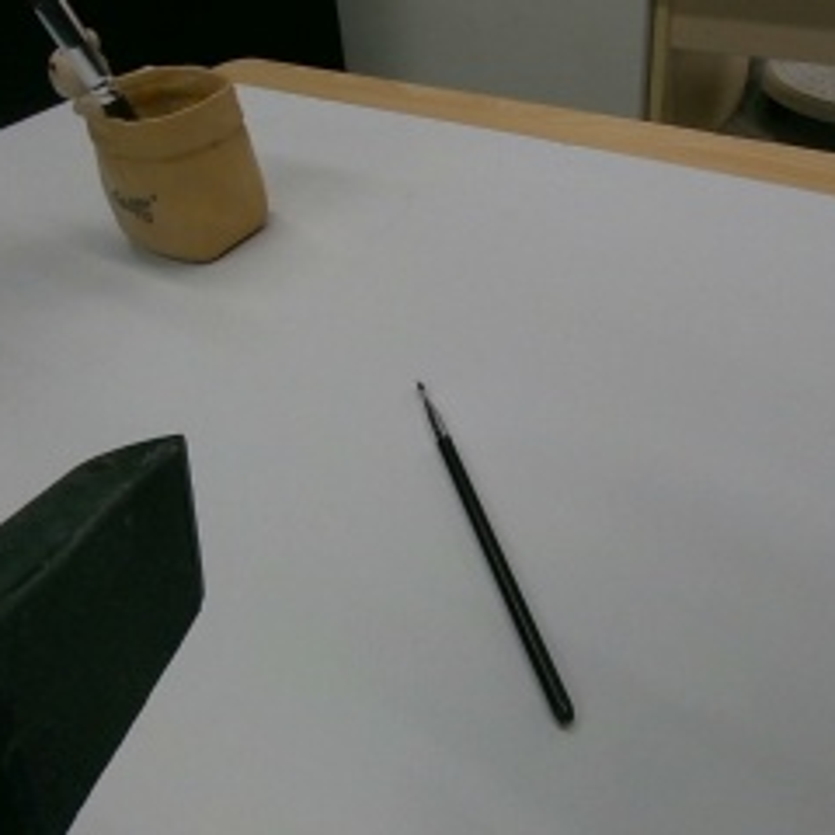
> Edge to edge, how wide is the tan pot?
3.1 inches
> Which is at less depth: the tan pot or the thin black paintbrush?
the thin black paintbrush
